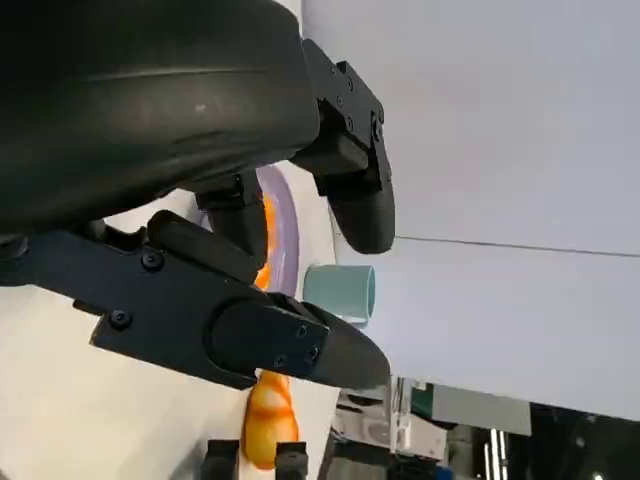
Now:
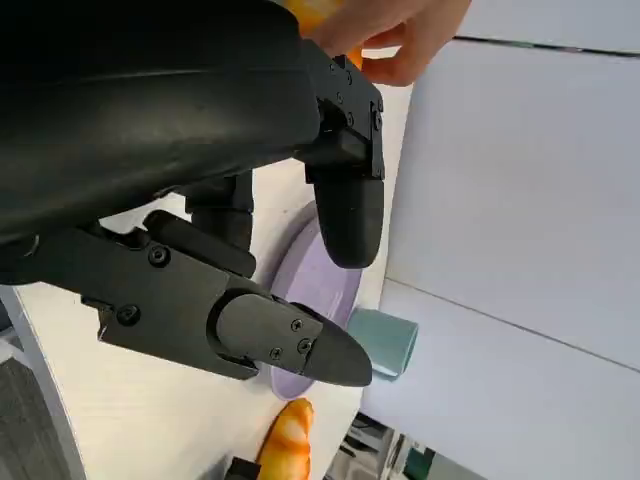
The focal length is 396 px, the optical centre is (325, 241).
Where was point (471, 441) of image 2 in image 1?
[455, 363]
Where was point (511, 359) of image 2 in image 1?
[470, 276]
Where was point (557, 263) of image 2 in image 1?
[487, 172]
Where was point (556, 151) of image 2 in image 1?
[458, 61]
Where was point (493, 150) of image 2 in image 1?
[400, 76]
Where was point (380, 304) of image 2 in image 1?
[336, 258]
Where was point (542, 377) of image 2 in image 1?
[501, 284]
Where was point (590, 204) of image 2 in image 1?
[502, 106]
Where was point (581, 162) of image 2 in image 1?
[484, 66]
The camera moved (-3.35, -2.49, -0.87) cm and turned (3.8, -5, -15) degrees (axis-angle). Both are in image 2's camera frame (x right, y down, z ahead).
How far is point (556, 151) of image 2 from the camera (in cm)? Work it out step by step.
In image 1: (458, 61)
Lens distortion: small
With the camera's turn undone = (458, 61) rotated by (-3.8, 5, 15) degrees = (533, 130)
Disparity in x = 533 − 556 = -23 px
Pixels from centre = 533 − 325 = 208 px
Depth = (focal length × move right − pixels from centre × move ahead) ÷ disparity = (396 × (-3.35) − 208 × (-0.87)) ÷ (-23) = (-1326.6 − (-180.96)) ÷ (-23) = -1145.64 ÷ (-23) = 49.8 cm
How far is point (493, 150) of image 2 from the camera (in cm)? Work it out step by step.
In image 1: (400, 76)
Lens distortion: small
With the camera's turn undone = (400, 76) rotated by (-3.8, 5, 15) degrees = (471, 131)
Disparity in x = 471 − 493 = -22 px
Pixels from centre = 471 − 325 = 146 px
Depth = (focal length × move right − pixels from centre × move ahead) ÷ disparity = (396 × (-3.35) − 146 × (-0.87)) ÷ (-22) = (-1326.6 − (-127.02)) ÷ (-22) = -1199.58 ÷ (-22) = 54.5 cm
